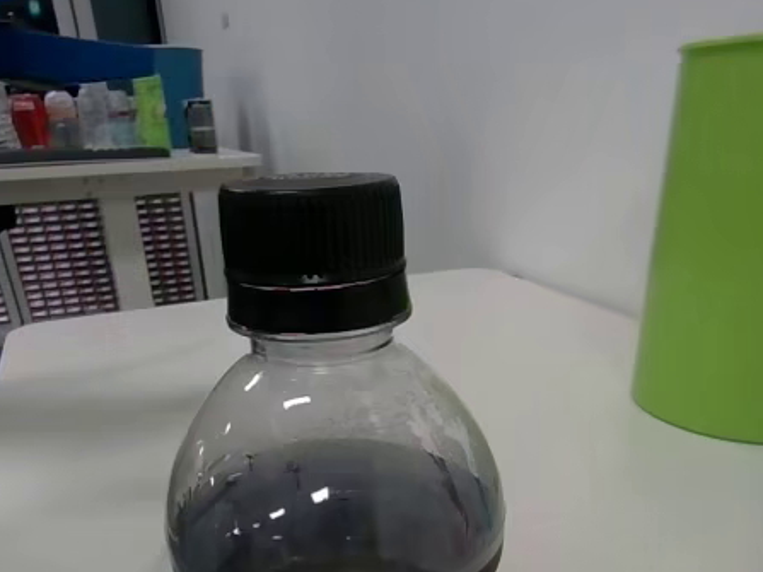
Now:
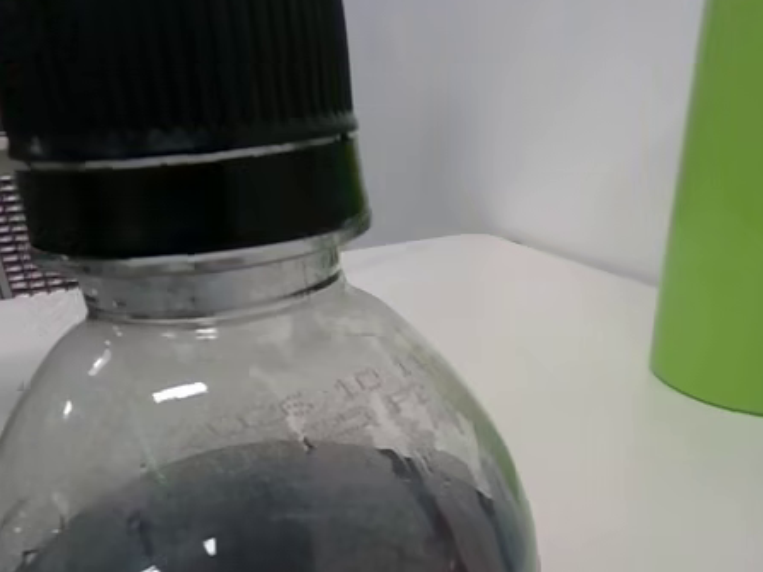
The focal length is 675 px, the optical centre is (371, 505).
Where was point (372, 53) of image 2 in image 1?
[386, 96]
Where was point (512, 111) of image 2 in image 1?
[516, 157]
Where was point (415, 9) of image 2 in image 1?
[427, 60]
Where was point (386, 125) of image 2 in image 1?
[398, 163]
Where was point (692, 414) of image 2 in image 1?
[666, 436]
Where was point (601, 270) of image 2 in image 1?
[594, 305]
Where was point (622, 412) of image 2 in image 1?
[605, 434]
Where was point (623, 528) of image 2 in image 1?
[600, 531]
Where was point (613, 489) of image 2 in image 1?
[594, 499]
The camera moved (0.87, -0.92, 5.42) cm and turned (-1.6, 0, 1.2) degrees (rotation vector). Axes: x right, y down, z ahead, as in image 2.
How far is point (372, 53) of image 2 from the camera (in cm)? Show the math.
In image 1: (386, 96)
Lens distortion: small
With the camera's turn undone = (386, 96) rotated by (1.6, 0, -1.2) degrees = (377, 70)
Disparity in y = 70 - 53 = 17 px
Pixels from centre = 70 - 505 = -435 px
Depth = (focal length * move down - pixels from centre * move ahead) / disparity = (675 * (-0.92) - (-435) * 5.42) / 17 = (-621 - (-2357.7)) / 17 = 1736.7 / 17 = 102.2 cm
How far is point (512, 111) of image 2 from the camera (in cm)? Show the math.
In image 1: (516, 157)
Lens distortion: small
With the camera's turn undone = (516, 157) rotated by (1.6, 0, -1.2) degrees = (511, 130)
Disparity in y = 130 - 111 = 19 px
Pixels from centre = 130 - 505 = -375 px
Depth = (focal length * move down - pixels from centre * move ahead) / disparity = (675 * (-0.92) - (-375) * 5.42) / 19 = (-621 - (-2032.5)) / 19 = 1411.5 / 19 = 74.3 cm
